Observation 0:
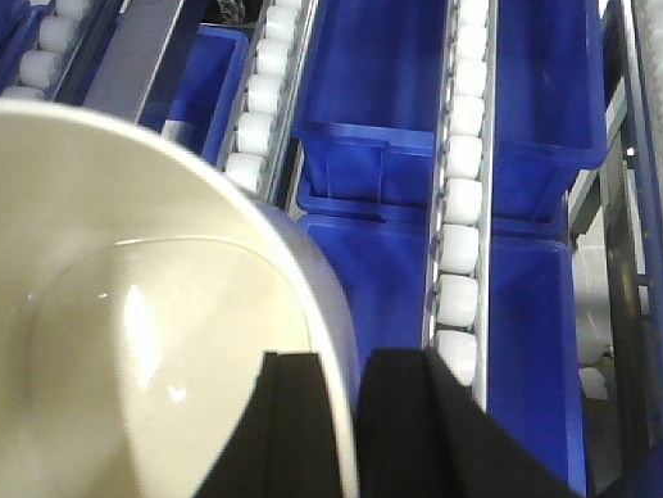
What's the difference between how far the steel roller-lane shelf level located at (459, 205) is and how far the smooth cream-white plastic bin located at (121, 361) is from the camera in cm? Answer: Roughly 22.9 cm.
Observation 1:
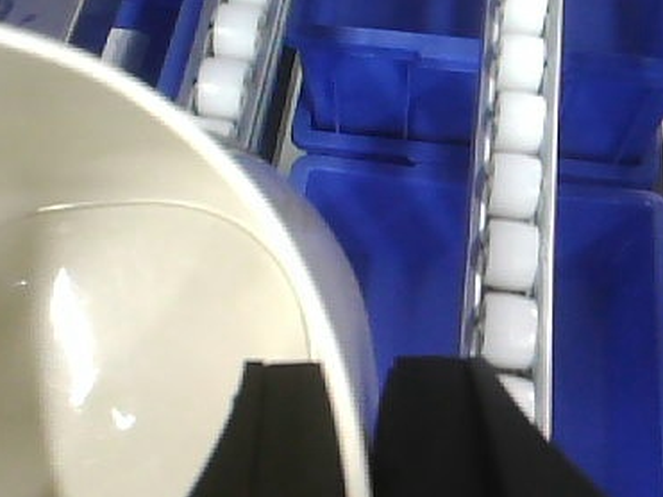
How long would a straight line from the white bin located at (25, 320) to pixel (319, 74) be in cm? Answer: That's roughly 61.6 cm.
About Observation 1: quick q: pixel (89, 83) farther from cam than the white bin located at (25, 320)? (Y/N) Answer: N
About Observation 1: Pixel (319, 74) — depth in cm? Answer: The depth is 76.9 cm.
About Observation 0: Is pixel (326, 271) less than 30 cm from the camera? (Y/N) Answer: Y
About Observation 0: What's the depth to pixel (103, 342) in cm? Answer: Roughly 17.8 cm from the viewpoint.
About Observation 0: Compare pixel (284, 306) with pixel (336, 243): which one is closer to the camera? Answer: Pixel (284, 306) sits closer.
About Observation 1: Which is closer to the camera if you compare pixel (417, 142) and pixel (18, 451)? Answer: Pixel (18, 451) is in front.
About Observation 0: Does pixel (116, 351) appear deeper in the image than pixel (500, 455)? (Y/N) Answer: Y
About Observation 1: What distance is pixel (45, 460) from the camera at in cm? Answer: 17.7 cm, roughly.
